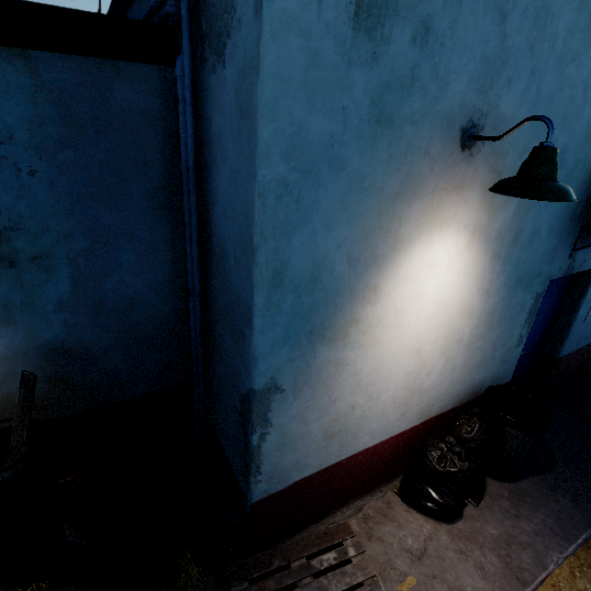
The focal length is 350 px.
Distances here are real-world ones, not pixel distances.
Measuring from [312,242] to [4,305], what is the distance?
8.62 ft

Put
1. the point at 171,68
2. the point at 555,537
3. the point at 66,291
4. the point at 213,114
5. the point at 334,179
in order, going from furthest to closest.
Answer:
the point at 555,537 → the point at 66,291 → the point at 171,68 → the point at 213,114 → the point at 334,179

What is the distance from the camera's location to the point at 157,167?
296 cm

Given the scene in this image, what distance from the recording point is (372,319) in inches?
109

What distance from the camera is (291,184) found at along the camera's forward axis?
1911 mm

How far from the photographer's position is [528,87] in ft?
8.44

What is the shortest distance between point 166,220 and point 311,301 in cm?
172

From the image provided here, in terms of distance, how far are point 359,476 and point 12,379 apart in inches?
135

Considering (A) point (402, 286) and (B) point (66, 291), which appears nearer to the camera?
(A) point (402, 286)

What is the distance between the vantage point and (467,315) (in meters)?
3.47

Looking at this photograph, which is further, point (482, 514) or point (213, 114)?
point (482, 514)

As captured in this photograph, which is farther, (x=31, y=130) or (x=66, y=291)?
(x=66, y=291)

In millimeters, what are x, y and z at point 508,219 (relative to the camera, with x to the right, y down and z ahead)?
(1850, -673, 3142)

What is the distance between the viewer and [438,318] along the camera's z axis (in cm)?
323

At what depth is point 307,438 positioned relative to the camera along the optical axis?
117 inches

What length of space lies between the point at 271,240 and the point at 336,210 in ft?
1.52

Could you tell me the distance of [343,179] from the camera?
6.81ft

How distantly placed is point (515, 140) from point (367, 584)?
3793 millimetres

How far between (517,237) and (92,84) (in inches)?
151

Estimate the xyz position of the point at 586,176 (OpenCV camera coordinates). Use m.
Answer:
(2.83, -1.17, 3.53)

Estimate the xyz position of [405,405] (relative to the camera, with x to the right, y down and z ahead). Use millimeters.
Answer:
(1082, 1082, 3582)

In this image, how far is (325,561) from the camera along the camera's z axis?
10.5 feet

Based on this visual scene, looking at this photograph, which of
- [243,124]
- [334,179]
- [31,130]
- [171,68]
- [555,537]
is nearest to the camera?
[243,124]
